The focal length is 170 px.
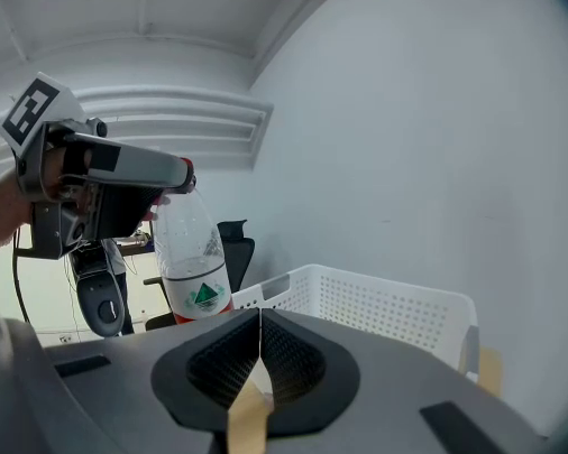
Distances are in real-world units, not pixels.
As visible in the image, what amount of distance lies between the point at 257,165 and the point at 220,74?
3.892ft

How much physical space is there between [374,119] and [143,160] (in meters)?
0.949

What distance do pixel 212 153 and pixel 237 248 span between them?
1.007m

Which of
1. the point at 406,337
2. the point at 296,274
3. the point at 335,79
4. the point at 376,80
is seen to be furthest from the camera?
the point at 335,79

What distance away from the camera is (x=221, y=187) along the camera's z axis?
1.572m

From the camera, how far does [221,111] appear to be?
1212 millimetres

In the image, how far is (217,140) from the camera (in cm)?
151.2

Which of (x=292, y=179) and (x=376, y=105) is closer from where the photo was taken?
(x=376, y=105)

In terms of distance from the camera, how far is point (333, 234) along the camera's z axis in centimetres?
102.0

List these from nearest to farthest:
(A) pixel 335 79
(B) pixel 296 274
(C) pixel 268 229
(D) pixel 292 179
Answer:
(B) pixel 296 274 → (A) pixel 335 79 → (D) pixel 292 179 → (C) pixel 268 229

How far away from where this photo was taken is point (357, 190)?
0.858m

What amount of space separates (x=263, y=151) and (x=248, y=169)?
0.950ft

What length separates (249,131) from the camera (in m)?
1.645

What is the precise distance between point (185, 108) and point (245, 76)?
1.031 meters

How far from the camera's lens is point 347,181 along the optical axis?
0.896 m

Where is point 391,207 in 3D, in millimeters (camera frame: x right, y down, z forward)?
(500, -86, 728)

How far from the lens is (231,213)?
164.2cm

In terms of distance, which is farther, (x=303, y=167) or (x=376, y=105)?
(x=303, y=167)

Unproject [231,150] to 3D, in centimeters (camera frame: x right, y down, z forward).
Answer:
(-53.2, -79.4, 160.4)

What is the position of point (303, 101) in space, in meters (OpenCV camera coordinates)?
(0.155, -0.883, 1.029)

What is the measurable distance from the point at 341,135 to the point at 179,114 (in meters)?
1.293

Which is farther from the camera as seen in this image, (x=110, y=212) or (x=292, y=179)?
(x=292, y=179)

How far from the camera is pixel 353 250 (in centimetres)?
92.2
